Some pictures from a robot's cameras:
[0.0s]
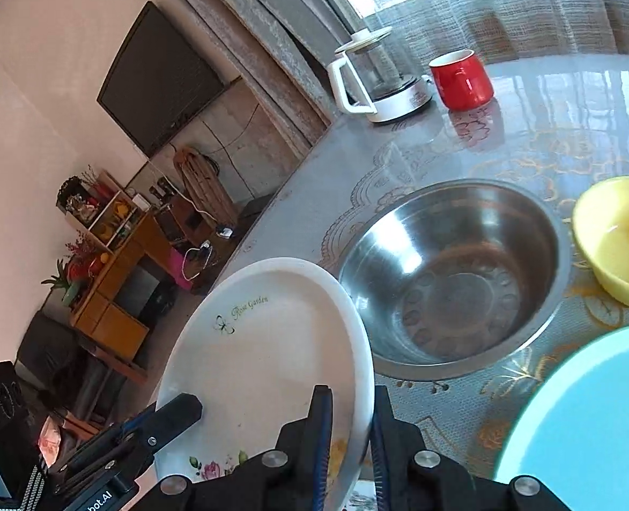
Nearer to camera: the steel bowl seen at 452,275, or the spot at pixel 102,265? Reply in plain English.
Between the steel bowl seen at 452,275 and the spot at pixel 102,265, the one that comes first in depth is the steel bowl seen at 452,275.
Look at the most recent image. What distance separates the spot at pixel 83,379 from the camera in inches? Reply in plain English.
The camera is separated from the spot at pixel 83,379 by 80.6 in.
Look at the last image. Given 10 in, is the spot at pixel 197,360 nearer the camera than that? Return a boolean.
True
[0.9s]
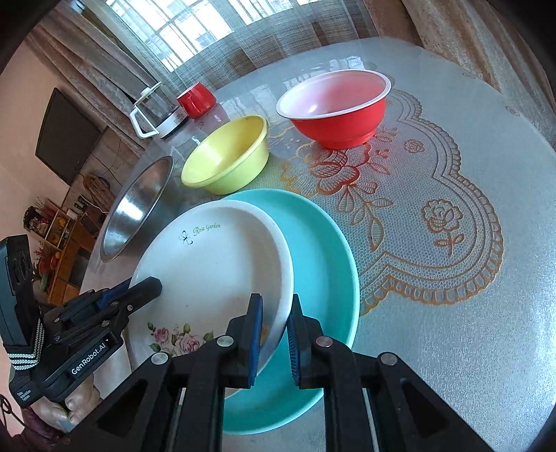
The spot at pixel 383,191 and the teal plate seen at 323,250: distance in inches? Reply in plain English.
A straight line from the spot at pixel 383,191 to the teal plate seen at 323,250 would be 2.7 in long.
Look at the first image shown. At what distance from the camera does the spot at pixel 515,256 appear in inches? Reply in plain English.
The image puts the spot at pixel 515,256 at a depth of 8.5 in.
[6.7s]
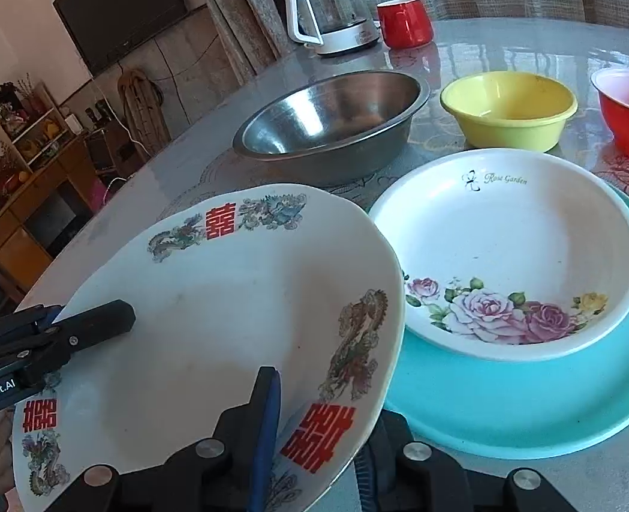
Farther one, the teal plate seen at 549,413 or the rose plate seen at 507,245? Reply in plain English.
Ranking the teal plate seen at 549,413 and the rose plate seen at 507,245 by depth, the farther comes out as the rose plate.
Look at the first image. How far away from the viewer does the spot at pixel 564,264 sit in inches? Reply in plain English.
The estimated depth of the spot at pixel 564,264 from the camera is 5.8 in.
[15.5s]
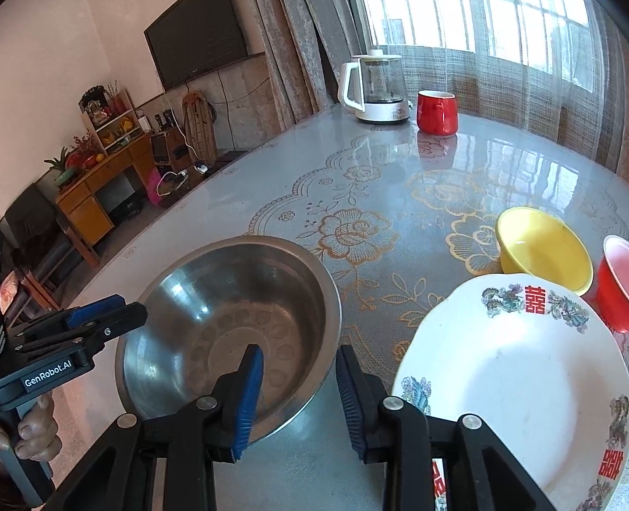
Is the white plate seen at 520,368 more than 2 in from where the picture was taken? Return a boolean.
True
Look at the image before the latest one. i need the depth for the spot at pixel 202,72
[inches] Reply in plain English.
Looking through the camera, the spot at pixel 202,72 is about 59.4 in away.
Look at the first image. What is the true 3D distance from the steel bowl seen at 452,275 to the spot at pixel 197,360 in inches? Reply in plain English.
Measured in 3D, the distance from the steel bowl seen at 452,275 to the spot at pixel 197,360 is 8.0 in.
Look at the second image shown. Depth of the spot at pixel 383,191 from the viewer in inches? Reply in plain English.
Seen from the camera, the spot at pixel 383,191 lies at a depth of 5.8 in.
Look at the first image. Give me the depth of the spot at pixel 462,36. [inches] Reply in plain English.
The spot at pixel 462,36 lies at roughly 28.5 in from the camera.
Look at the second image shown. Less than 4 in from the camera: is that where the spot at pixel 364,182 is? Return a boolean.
False
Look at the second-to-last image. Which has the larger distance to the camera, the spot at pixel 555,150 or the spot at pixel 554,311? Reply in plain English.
Of the two, the spot at pixel 555,150 and the spot at pixel 554,311, the farther is the spot at pixel 555,150.
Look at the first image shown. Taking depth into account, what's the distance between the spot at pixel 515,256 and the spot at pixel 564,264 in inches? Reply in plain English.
From the spot at pixel 515,256 to the spot at pixel 564,264 it is 2.7 in.
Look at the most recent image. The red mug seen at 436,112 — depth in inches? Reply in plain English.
The red mug seen at 436,112 has a depth from the camera of 17.1 in.
